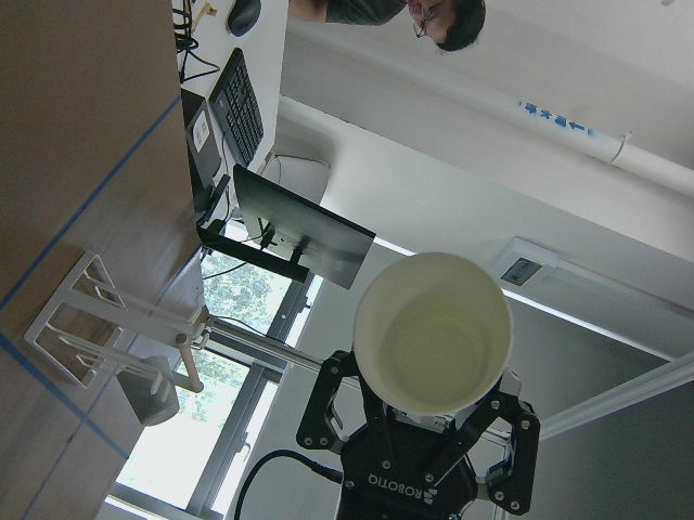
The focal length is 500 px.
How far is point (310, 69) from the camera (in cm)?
239.6
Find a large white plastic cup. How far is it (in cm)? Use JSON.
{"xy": [432, 324], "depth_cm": 28.6}
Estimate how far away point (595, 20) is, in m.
2.268
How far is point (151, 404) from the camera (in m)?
0.693
